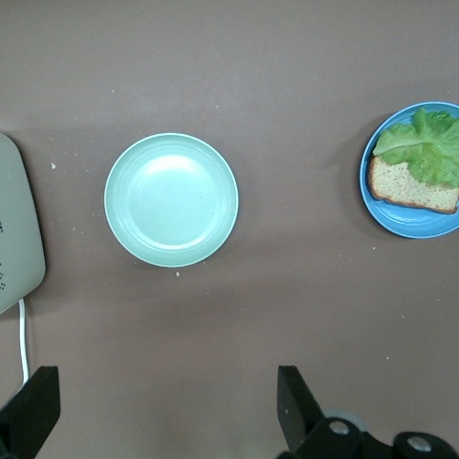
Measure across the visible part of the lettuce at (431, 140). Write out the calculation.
Physical span ≈ 10.3 cm
Edge pixels: (430, 183), (432, 112)
Apparent span = √((432 - 430)² + (183 - 112)²) = 71 px
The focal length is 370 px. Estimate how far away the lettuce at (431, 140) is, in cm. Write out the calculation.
Depth = focal length · physical span / apparent span = 370 · 10.3 / 71 = 53.7 cm
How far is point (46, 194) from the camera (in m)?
0.569
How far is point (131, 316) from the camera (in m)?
0.603
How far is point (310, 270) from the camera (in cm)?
58.8
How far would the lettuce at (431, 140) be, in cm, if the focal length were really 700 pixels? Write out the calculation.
Depth = focal length · physical span / apparent span = 700 · 10.3 / 71 = 101.5 cm
